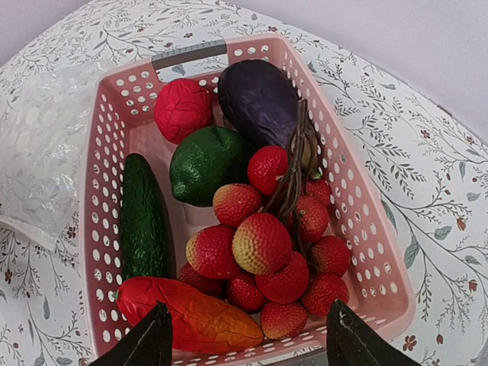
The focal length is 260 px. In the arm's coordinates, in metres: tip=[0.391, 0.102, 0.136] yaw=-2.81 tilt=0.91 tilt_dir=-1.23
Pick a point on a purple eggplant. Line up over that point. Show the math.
Purple eggplant: at (259, 100)
Where the gripper would land: (250, 309)
Gap right in the image ≈ 0.013 m
Gap up in the image ≈ 0.170 m
Image right, in the arm's axes = (cos(yaw), sin(yaw)) = (cos(-2.81), sin(-2.81)) = (-0.946, -0.326)
Image up, in the arm's axes = (-sin(yaw), cos(yaw)) = (0.326, -0.946)
Move = gap right × image right + gap up × image up = 0.013 × (-0.946, -0.326) + 0.170 × (0.326, -0.946) = (0.043, -0.165) m
Goal = tip + move = (0.391, 0.102) + (0.043, -0.165) = (0.434, -0.063) m
Distance to move = √(0.043² + (-0.165)²) = 0.171 m
Lined up before moving (within 0.02 m)? 0.171 ≥ 0.02, so no
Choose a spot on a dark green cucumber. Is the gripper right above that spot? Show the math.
Dark green cucumber: at (143, 217)
Where the gripper would land: (250, 309)
Gap right in the image ≈ -0.088 m
Gap up in the image ≈ 0.074 m
Image right, in the arm's axes = (cos(yaw), sin(yaw)) = (cos(-2.81), sin(-2.81)) = (-0.946, -0.326)
Image up, in the arm's axes = (-sin(yaw), cos(yaw)) = (0.326, -0.946)
Move = gap right × image right + gap up × image up = -0.088 × (-0.946, -0.326) + 0.074 × (0.326, -0.946) = (0.107, -0.041) m
Goal = tip + move = (0.391, 0.102) + (0.107, -0.041) = (0.498, 0.061) m
Distance to move = √(0.107² + (-0.041)²) = 0.115 m
Lined up (within 0.02 m)? 0.115 ≥ 0.02, so no
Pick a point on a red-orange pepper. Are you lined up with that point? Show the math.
Red-orange pepper: at (194, 316)
Where the gripper would land: (250, 309)
Gap right in the image ≈ -0.034 m
Gap up in the image ≈ -0.003 m
Image right, in the arm's axes = (cos(yaw), sin(yaw)) = (cos(-2.81), sin(-2.81)) = (-0.946, -0.326)
Image up, in the arm's axes = (-sin(yaw), cos(yaw)) = (0.326, -0.946)
Move = gap right × image right + gap up × image up = -0.034 × (-0.946, -0.326) + (-0.003) × (0.326, -0.946) = (0.031, 0.014) m
Goal = tip + move = (0.391, 0.102) + (0.031, 0.014) = (0.422, 0.116) m
Distance to move = √(0.031² + 0.014²) = 0.034 m
Lined up (within 0.02 m)? 0.034 ≥ 0.02, so no
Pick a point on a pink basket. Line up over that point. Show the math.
Pink basket: at (365, 229)
Where the gripper would land: (250, 309)
Gap right in the image ≈ 0.087 m
Gap up in the image ≈ 0.051 m
Image right, in the arm's axes = (cos(yaw), sin(yaw)) = (cos(-2.81), sin(-2.81)) = (-0.946, -0.326)
Image up, in the arm's axes = (-sin(yaw), cos(yaw)) = (0.326, -0.946)
Move = gap right × image right + gap up × image up = 0.087 × (-0.946, -0.326) + 0.051 × (0.326, -0.946) = (-0.066, -0.077) m
Goal = tip + move = (0.391, 0.102) + (-0.066, -0.077) = (0.325, 0.025) m
Distance to move = √((-0.066)² + (-0.077)²) = 0.101 m
Lined up before moving (within 0.02 m)? 0.101 ≥ 0.02, so no
